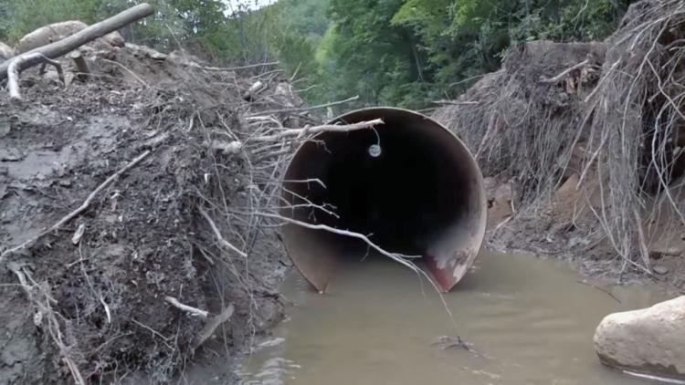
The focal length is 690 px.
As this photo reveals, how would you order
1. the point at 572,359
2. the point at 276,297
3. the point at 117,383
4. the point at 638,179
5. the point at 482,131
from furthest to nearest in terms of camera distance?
the point at 482,131 > the point at 638,179 > the point at 276,297 > the point at 572,359 > the point at 117,383

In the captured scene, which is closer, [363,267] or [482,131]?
[363,267]

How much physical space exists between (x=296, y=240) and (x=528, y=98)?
3.98 meters

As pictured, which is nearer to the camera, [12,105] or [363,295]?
[12,105]

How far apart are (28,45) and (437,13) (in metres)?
13.3

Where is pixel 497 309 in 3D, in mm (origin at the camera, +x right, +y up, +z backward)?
(1347, -1021, -5969)

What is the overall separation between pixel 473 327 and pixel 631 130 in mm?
2523

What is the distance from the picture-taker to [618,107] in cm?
646

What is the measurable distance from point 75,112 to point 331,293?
3114 mm

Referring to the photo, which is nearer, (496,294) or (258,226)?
(258,226)

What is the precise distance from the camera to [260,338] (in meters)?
5.33

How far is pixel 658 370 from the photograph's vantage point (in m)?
4.22

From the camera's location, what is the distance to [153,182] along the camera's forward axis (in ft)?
14.4

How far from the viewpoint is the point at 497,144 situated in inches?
376

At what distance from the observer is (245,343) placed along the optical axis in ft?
16.9

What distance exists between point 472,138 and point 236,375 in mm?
6493

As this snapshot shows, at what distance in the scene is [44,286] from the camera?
3.76 metres

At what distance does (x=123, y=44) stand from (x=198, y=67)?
0.93 meters

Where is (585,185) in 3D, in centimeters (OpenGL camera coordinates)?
(279, 8, -786)

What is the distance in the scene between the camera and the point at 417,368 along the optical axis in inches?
184

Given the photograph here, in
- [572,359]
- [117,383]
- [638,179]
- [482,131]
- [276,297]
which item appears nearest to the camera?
[117,383]

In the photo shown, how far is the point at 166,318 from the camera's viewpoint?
4.12m

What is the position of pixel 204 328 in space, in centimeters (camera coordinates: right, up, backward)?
(-93, -92, -463)
